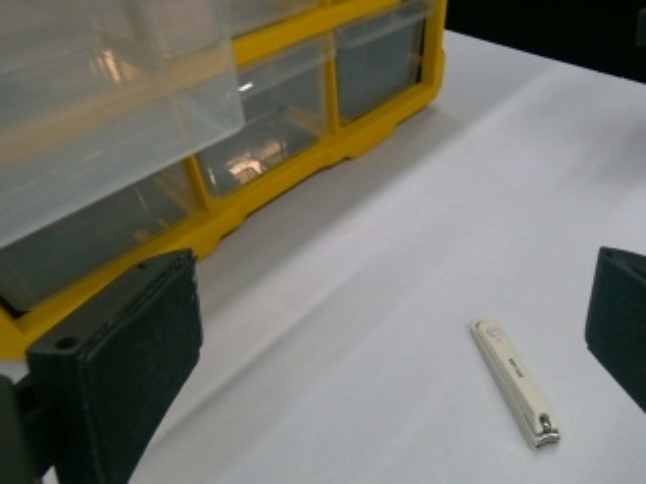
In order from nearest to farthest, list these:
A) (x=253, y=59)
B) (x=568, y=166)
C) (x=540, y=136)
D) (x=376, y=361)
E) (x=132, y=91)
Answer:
(x=132, y=91)
(x=376, y=361)
(x=253, y=59)
(x=568, y=166)
(x=540, y=136)

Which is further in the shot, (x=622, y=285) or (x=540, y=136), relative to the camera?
(x=540, y=136)

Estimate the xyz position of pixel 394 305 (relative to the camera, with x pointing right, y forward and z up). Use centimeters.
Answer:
(4.3, 26.1, -3.8)

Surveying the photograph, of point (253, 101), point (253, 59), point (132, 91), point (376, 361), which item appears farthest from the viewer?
point (253, 101)

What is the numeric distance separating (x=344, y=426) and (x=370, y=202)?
16.9 cm

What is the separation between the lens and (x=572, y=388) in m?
0.215

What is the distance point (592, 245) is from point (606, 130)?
155 mm

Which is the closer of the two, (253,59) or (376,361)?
(376,361)

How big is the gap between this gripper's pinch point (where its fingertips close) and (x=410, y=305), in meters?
0.155

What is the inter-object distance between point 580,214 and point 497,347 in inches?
5.60

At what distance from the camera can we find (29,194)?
0.469 ft

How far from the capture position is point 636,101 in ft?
1.323

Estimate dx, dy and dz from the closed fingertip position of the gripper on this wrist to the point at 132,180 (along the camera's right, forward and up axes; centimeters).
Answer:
(-8.4, 4.8, 3.0)

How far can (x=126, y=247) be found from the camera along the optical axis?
268 millimetres

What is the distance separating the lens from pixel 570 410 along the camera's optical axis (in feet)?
0.680

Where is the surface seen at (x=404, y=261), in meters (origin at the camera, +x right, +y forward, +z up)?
(0.054, 0.286, -0.013)

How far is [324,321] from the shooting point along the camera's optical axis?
25.7cm

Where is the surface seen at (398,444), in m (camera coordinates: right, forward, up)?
(0.036, 0.204, -0.096)

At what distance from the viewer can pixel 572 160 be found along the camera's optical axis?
348 millimetres

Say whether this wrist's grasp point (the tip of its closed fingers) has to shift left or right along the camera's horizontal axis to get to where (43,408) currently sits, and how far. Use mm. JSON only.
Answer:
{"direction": "left", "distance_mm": 54}

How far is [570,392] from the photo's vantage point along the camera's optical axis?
21.4cm

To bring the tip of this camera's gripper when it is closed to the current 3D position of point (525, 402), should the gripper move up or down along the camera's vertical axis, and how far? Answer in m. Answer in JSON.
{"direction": "down", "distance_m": 0.068}

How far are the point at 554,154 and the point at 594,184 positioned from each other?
0.046m

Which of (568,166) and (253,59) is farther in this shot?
(568,166)

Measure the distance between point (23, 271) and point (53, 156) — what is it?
0.390 ft

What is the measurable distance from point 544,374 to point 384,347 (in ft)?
0.277

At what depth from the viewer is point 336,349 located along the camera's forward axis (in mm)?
243
